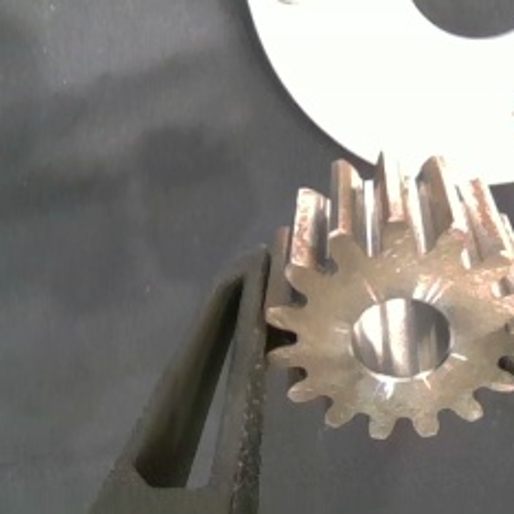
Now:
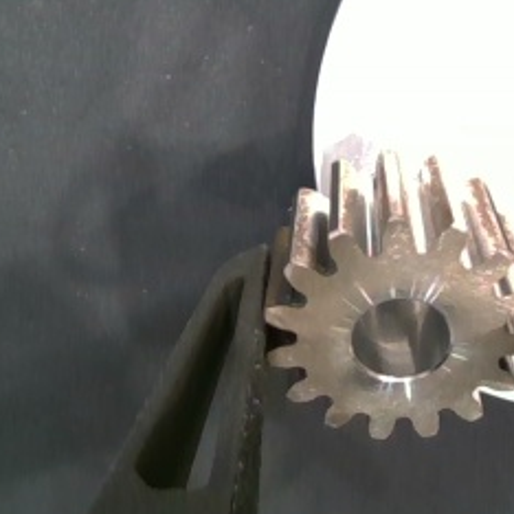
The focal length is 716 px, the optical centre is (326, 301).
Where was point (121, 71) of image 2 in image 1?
out of view
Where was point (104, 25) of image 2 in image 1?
out of view
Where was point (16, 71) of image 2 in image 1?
out of view
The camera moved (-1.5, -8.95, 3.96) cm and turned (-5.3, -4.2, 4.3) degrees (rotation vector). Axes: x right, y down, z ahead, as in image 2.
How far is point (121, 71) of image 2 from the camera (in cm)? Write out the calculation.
Same point in image 1: out of view, so can't triangulate
Depth by eye: about 14.9 cm
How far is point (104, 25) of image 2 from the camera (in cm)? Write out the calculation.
Same point in image 1: out of view, so can't triangulate
Depth by eye: about 14.4 cm
